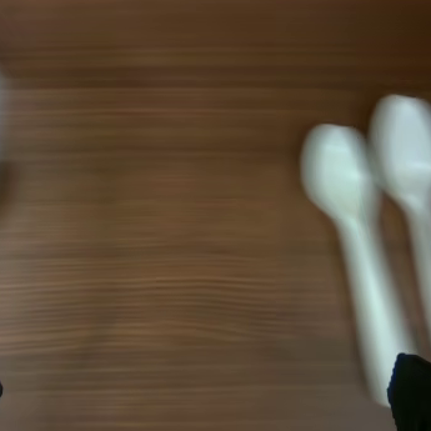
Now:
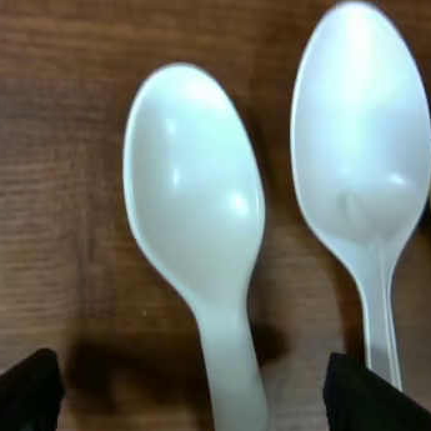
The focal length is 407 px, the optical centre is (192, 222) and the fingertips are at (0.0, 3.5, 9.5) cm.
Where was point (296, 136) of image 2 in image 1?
[377, 148]
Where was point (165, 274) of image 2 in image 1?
[321, 207]
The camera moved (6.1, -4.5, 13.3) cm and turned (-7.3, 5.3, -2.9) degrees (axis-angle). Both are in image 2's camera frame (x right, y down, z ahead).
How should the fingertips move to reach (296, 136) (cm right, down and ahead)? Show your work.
Same point in image 1: (377, 148)
Lens distortion: small
With the camera's turn undone = (377, 148) rotated by (7.3, -5.3, 2.9) degrees = (343, 105)
Shift in x = 343 - 296 = 47 px
Pixels from centre = 343 - 192 = 151 px
Depth = (focal length * move right - pixels from centre * move ahead) / shift = (407 * 6.1 - 151 * 13.3) / 47 = (2482.7 - 2008.3) / 47 = 474.4 / 47 = 10.1 cm
Right of the camera = (x - centre x) * depth / focal length = (296 - 192) * 10.1 / 407 = 2.6 cm
Down from the camera = (y - centre y) * depth / focal length = (136 - 222) * 10.1 / 407 = -2.1 cm
From the fingertips = (right, down, depth) - fingertips = (2.6, -2.1, 10.1) - (0.0, 3.5, 9.5) = (2.6, -5.6, 0.6) cm
If I closed now, would that point be between the fingertips? no
